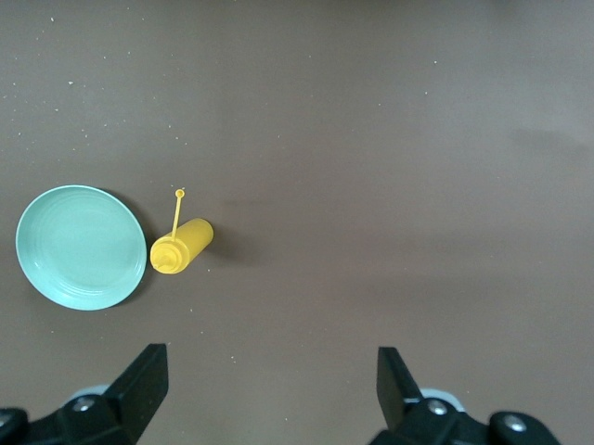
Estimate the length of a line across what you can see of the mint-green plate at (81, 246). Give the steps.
Physical span ≈ 19.7 cm
Edges: (81, 185), (81, 309)
Span in the image = 309 - 185 = 124 px
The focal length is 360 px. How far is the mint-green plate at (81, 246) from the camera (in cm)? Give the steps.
Distance = focal length * physical span / span in the image = 360 * 19.7 / 124 = 57.2 cm
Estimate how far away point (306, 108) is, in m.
0.542
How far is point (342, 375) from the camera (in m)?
0.620
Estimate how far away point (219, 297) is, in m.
0.592
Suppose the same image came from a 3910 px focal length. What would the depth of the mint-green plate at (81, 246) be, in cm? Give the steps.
Distance = focal length * physical span / span in the image = 3910 * 19.7 / 124 = 621.2 cm
